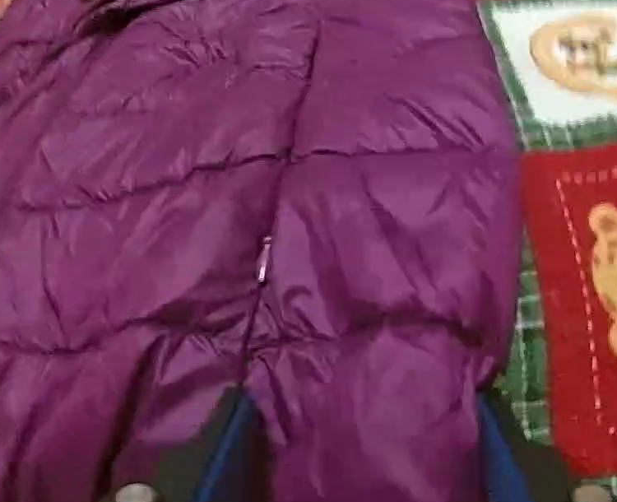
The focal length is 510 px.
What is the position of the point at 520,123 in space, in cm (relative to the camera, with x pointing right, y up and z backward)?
(6.6, 4.1, -14.6)

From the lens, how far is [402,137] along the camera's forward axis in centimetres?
13.9

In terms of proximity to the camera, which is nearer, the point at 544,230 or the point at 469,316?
the point at 469,316

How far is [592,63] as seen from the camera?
5.94 inches

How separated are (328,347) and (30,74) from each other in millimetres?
307

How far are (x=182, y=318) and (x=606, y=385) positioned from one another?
0.108 meters

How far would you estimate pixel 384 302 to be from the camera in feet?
0.362

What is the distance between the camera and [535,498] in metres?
0.069

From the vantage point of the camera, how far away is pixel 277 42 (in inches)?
7.63

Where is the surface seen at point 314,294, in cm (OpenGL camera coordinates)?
(0.1, -1.0, -11.9)

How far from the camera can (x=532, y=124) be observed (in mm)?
145

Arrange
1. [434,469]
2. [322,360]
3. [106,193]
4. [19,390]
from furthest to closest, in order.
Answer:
[106,193]
[19,390]
[322,360]
[434,469]

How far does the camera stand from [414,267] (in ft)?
0.370

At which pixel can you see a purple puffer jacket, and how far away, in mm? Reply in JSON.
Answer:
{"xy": [223, 173], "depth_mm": 154}

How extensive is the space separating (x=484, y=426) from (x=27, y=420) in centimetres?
13.0

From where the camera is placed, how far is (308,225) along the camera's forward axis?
0.128 metres

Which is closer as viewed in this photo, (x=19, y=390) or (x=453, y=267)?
(x=453, y=267)

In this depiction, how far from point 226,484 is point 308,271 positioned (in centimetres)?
5.4
